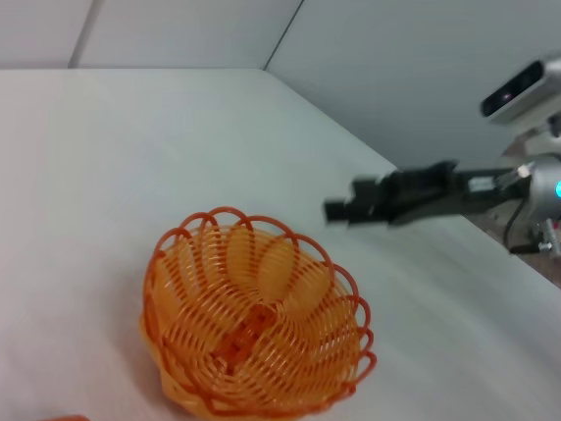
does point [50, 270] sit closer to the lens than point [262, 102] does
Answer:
yes
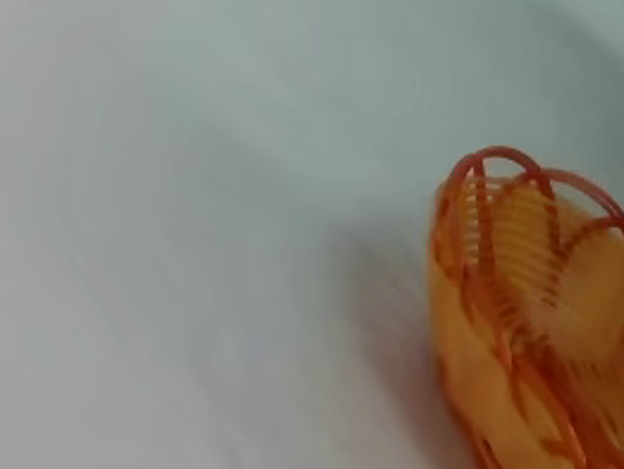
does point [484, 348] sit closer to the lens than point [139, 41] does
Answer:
yes
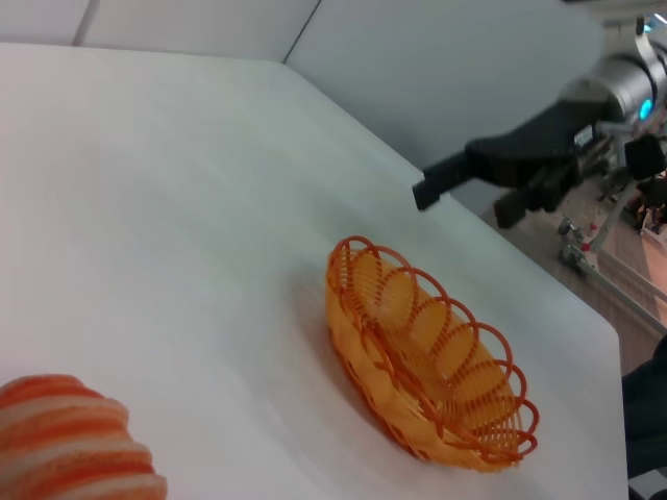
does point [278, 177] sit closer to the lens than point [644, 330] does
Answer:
yes
